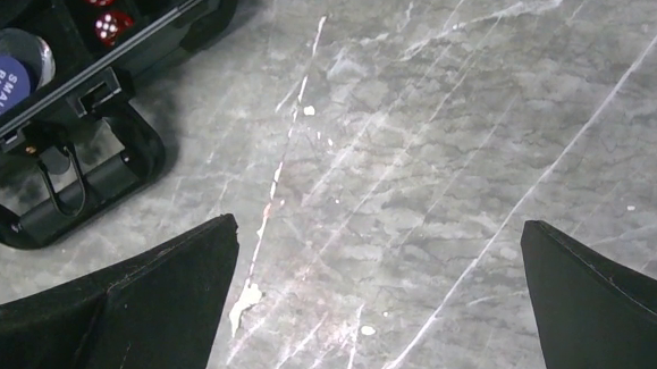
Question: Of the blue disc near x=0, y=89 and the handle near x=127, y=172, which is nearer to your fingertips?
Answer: It's the handle.

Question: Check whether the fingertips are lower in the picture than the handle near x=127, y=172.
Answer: Yes.

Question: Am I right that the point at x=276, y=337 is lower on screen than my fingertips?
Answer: Yes.

